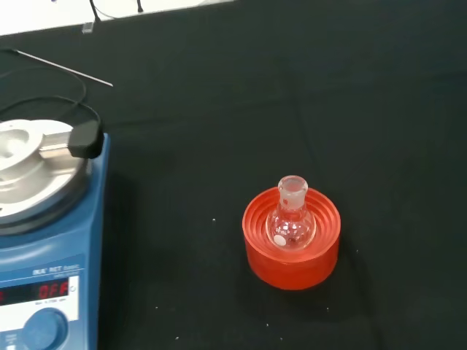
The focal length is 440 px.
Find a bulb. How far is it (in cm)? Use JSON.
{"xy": [290, 224], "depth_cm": 42.1}
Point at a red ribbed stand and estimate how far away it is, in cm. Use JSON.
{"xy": [300, 269], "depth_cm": 40.9}
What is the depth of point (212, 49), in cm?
76.9
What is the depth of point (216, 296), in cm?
44.0
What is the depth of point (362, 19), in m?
0.790
